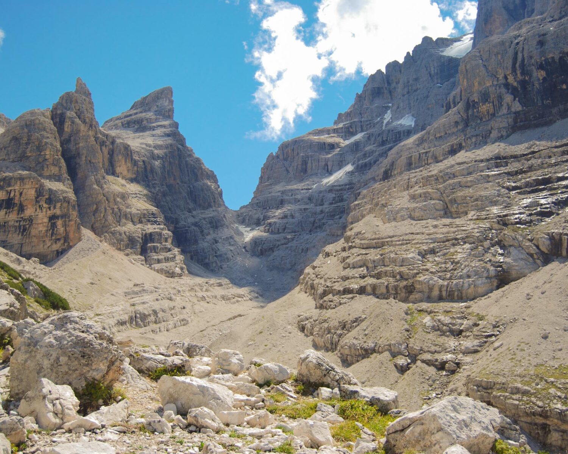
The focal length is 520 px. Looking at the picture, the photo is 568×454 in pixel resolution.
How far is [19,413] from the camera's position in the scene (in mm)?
16906

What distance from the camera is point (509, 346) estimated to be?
188ft

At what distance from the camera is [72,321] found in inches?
791

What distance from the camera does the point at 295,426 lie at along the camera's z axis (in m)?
19.2

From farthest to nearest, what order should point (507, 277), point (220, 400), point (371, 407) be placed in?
point (507, 277)
point (371, 407)
point (220, 400)

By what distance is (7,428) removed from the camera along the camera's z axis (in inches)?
584

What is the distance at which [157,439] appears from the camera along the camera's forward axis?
1641 centimetres

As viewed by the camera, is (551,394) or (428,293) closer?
(551,394)

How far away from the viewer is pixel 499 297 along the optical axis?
230ft

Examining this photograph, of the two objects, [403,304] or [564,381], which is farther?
[403,304]

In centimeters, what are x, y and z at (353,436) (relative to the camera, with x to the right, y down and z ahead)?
(264, 802, 2003)

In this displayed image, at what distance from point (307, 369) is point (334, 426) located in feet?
23.2

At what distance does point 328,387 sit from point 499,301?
49.5 m

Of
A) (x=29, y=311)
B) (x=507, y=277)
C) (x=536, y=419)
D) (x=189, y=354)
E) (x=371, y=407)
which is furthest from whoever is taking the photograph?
(x=507, y=277)

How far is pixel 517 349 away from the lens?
5578 centimetres

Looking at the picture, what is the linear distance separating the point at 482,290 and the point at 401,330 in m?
13.2

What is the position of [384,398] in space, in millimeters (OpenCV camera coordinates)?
(4853, 8290, 25312)

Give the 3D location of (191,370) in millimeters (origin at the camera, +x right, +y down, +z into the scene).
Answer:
(-4553, 7114, 25891)

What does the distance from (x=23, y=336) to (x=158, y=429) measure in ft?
21.8

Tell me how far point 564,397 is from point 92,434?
45.5 meters

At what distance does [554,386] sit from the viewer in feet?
161

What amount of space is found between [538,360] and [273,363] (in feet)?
118

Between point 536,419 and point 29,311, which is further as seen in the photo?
point 29,311
